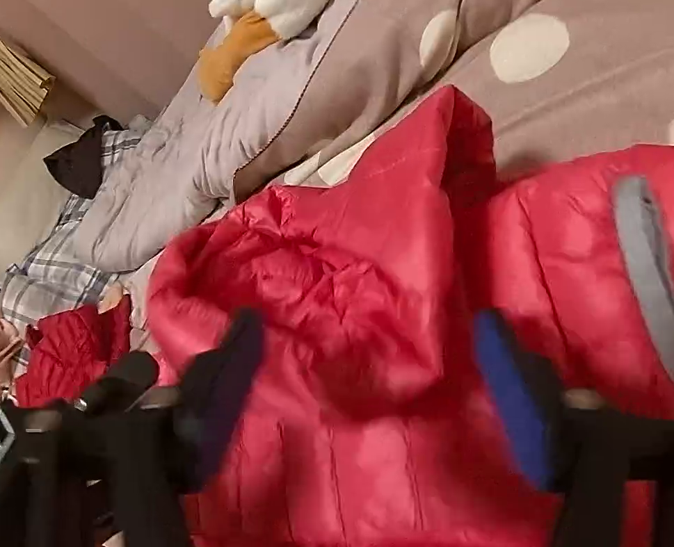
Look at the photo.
From the look of it, point (523, 429) is 8.2 centimetres from the camera.
The z-distance from the camera to point (33, 30) is 111.3 centimetres.
Looking through the camera, point (22, 306) is about 87.0 centimetres away.
Of point (40, 114) and point (483, 34), nearest the camera position is point (483, 34).
The camera is separated from point (291, 25) by 51.2 centimetres.
Going straight from point (33, 30) to point (40, 114) covers 42.9 centimetres.
